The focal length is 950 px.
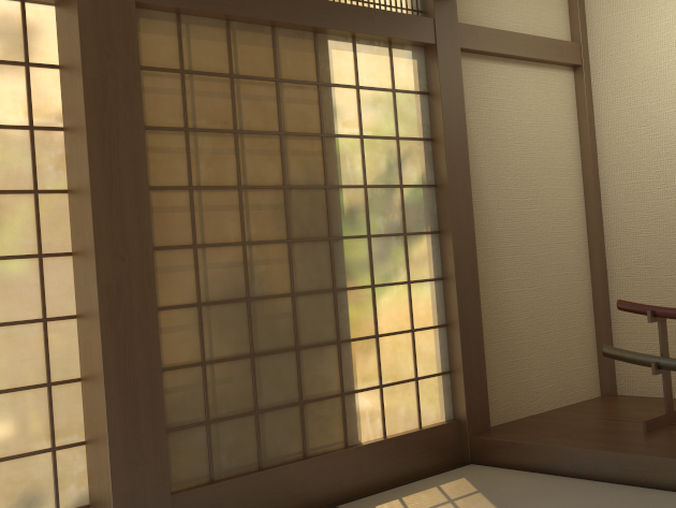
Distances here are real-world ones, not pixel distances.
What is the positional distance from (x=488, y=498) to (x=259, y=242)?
154 cm

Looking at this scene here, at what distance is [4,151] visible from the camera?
12.1 feet

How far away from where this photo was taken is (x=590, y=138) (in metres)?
5.93

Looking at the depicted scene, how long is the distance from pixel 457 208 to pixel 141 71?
1900 millimetres

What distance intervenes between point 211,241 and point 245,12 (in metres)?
1.03

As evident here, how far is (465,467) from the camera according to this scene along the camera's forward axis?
490 cm

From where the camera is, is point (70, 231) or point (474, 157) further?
point (474, 157)

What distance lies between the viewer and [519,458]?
4.79 metres

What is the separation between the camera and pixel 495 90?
5.45 m

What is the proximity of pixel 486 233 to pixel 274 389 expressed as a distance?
1.68 metres

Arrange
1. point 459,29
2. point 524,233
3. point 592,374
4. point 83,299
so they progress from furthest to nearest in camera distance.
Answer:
point 592,374, point 524,233, point 459,29, point 83,299

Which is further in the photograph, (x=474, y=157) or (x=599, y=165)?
(x=599, y=165)

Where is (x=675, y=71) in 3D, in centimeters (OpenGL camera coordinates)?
(200, 108, -554)

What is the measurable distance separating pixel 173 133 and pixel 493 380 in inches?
92.1

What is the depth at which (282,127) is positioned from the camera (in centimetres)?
443

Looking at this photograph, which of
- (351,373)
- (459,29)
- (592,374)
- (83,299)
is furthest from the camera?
(592,374)

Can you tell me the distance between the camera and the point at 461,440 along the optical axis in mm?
5050

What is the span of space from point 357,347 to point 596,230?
2068 mm

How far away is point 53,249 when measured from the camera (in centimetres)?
379

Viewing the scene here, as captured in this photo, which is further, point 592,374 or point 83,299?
point 592,374

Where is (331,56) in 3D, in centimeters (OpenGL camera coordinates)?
(-3, 97, -465)

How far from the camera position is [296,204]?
14.6 ft

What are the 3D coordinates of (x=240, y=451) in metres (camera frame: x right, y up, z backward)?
(-0.42, -0.86, -4.18)
